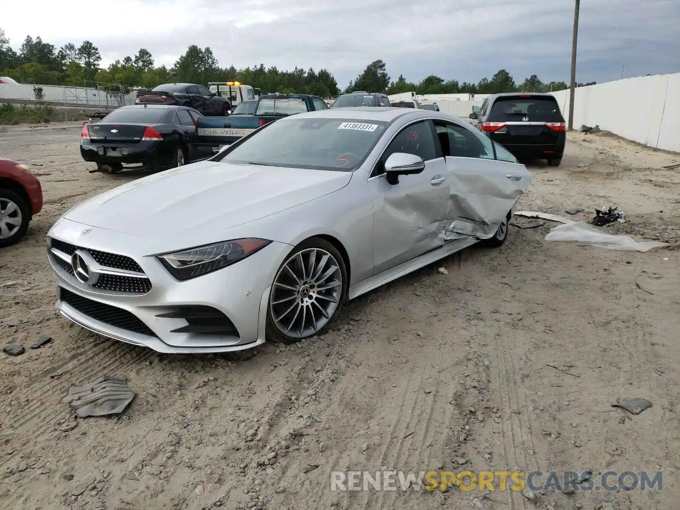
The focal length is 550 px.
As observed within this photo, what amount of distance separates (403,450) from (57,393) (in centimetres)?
208

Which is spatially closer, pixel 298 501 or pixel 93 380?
pixel 298 501

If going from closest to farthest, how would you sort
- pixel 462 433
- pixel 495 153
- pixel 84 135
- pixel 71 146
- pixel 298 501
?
pixel 298 501, pixel 462 433, pixel 495 153, pixel 84 135, pixel 71 146

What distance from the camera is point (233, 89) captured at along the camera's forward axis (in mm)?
29594

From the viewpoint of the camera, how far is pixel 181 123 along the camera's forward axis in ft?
39.3

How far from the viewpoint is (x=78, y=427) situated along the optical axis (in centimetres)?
298

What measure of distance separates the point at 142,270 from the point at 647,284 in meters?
4.57

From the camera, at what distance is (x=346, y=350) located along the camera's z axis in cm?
386

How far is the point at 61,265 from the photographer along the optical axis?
3.76 metres

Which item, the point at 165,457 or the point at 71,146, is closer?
the point at 165,457

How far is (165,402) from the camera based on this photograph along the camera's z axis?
10.5 ft

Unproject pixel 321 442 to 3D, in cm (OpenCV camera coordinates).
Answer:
(-10, 99, 288)

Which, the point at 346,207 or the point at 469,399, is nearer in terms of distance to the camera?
the point at 469,399

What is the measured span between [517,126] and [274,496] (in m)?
12.1

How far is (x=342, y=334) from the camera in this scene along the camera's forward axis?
4094mm

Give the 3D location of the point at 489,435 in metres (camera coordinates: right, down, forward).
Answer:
(0.81, 0.97, 2.96)

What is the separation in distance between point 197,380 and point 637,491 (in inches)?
96.7

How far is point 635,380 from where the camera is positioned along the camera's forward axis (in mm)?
3482

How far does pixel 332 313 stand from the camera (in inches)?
159

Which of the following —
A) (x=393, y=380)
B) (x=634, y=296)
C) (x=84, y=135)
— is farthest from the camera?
(x=84, y=135)

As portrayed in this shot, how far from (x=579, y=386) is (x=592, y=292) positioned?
1.86 meters

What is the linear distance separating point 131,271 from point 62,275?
29.7 inches

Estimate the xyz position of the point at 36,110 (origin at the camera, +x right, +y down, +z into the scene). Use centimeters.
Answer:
(-1871, -889, 3375)
